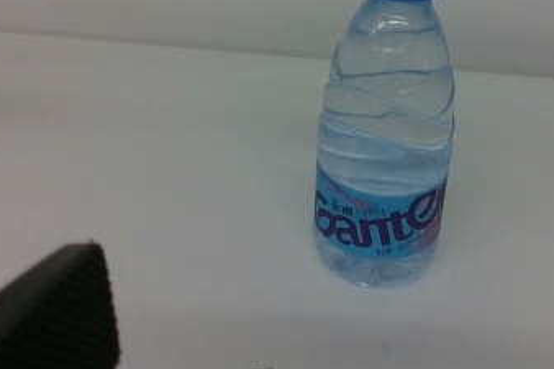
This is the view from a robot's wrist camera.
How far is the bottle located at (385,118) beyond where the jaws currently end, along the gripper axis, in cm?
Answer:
~20.8cm
